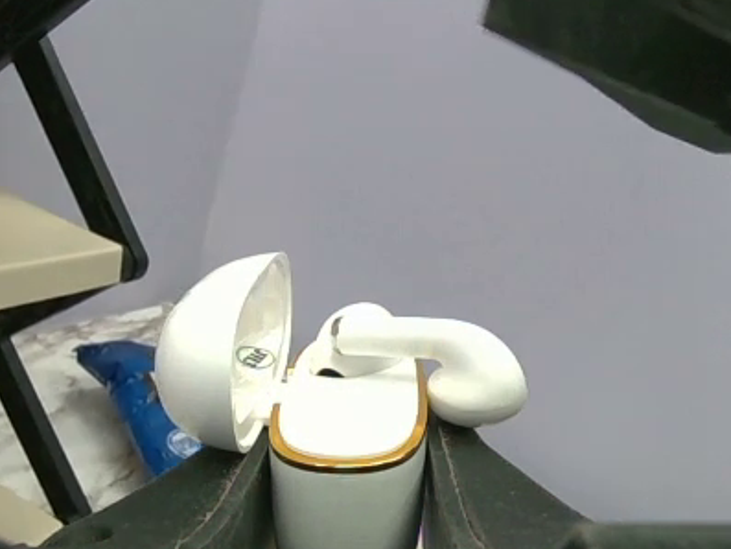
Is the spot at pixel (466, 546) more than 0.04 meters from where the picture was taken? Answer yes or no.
Yes.
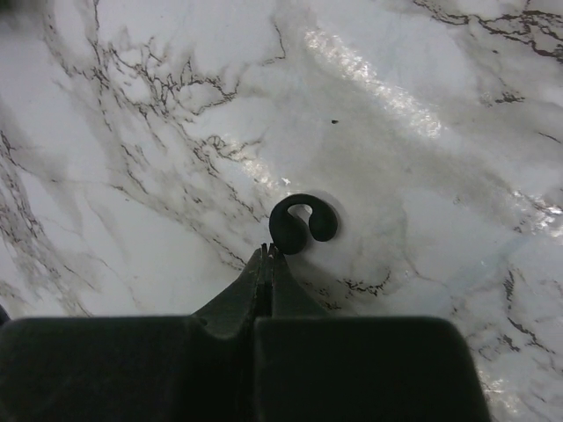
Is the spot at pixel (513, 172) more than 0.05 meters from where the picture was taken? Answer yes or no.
Yes.
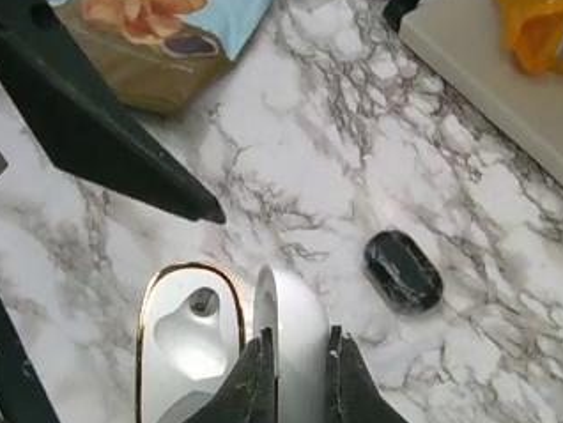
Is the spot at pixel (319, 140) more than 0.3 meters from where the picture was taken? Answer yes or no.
Yes.
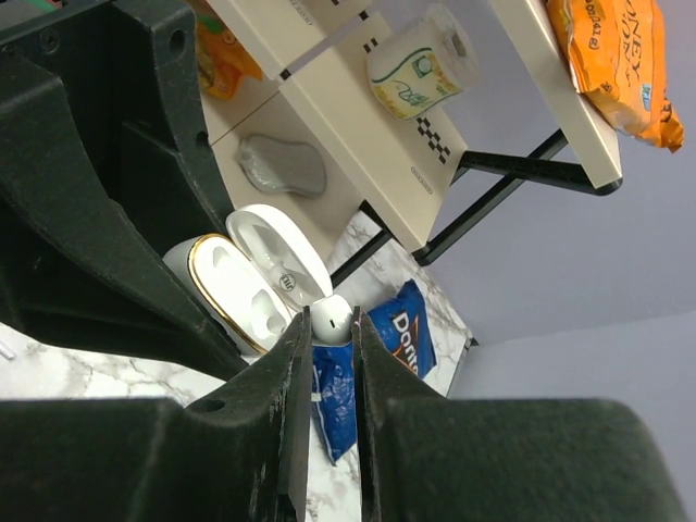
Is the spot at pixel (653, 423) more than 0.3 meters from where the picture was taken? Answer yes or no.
Yes.
